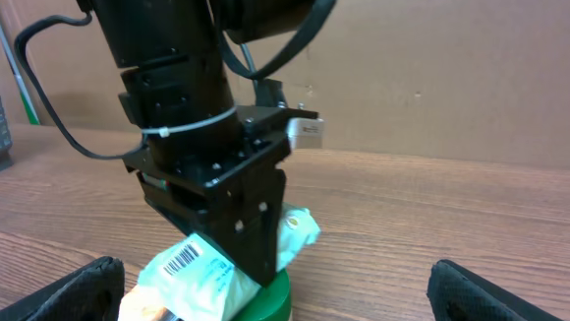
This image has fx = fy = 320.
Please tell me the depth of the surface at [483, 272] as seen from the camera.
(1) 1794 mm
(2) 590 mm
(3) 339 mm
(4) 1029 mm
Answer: 3
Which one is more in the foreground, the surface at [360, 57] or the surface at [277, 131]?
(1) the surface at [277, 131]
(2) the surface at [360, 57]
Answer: 1
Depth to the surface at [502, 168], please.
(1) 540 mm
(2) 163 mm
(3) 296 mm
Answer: 1
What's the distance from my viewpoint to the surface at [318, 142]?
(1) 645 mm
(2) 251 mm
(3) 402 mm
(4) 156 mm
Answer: 2
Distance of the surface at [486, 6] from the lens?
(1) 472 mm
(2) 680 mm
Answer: 1
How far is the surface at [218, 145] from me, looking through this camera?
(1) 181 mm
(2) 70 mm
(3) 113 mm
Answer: 1
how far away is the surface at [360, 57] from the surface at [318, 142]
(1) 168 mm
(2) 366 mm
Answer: 2
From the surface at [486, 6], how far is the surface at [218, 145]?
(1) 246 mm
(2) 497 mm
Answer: 2
